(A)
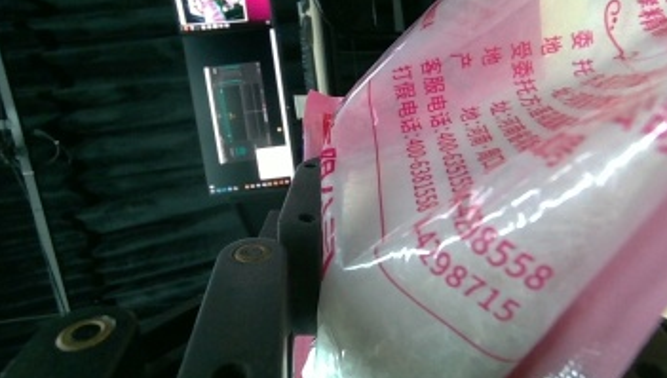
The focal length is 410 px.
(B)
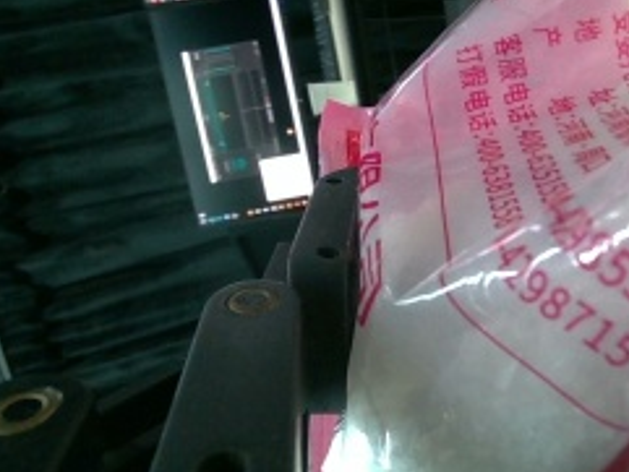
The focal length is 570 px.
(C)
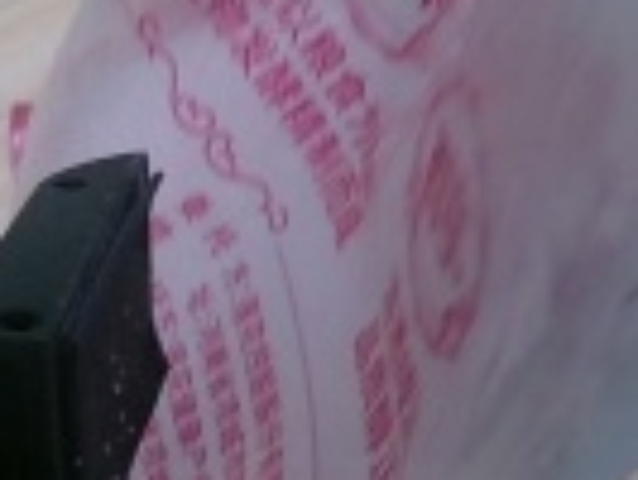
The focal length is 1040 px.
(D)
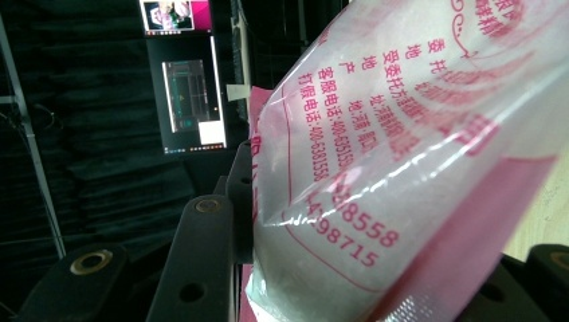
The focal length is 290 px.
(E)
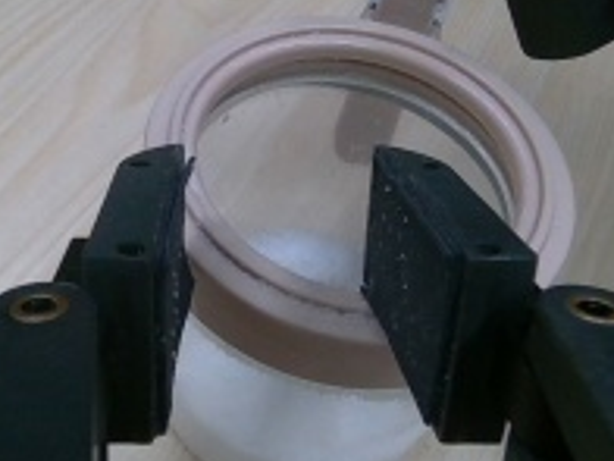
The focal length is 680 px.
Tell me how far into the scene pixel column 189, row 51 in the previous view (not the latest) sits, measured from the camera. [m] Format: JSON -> {"value_m": 1.74}
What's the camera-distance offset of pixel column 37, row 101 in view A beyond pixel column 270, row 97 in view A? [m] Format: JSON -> {"value_m": 0.32}
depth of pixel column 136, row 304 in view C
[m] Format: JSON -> {"value_m": 0.10}
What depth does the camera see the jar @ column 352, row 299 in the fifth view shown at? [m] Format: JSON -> {"value_m": 0.10}
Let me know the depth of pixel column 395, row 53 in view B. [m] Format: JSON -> {"value_m": 1.88}
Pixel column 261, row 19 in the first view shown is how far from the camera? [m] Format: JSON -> {"value_m": 1.83}
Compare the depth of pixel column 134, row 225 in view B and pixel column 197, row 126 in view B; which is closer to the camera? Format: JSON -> {"value": "pixel column 197, row 126 in view B"}
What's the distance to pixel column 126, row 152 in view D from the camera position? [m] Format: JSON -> {"value_m": 2.09}
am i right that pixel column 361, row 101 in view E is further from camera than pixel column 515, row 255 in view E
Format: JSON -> {"value": true}
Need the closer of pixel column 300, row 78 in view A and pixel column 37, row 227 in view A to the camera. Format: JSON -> {"value": "pixel column 300, row 78 in view A"}
